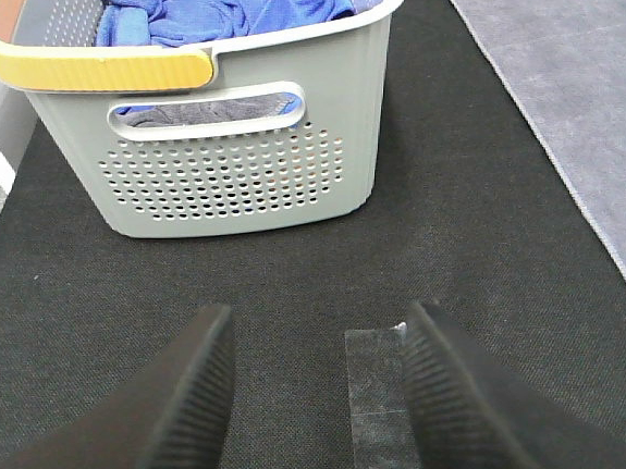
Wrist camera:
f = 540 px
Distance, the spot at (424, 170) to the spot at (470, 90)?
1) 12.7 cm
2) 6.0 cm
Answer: 1
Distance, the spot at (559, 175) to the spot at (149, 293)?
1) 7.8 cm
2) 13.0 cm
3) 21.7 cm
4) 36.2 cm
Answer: 4
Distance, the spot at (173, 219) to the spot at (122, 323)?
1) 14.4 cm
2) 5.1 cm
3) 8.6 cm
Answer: 3
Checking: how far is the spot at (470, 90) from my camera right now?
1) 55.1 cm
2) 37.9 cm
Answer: 1
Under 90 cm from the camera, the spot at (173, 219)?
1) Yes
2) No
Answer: 1
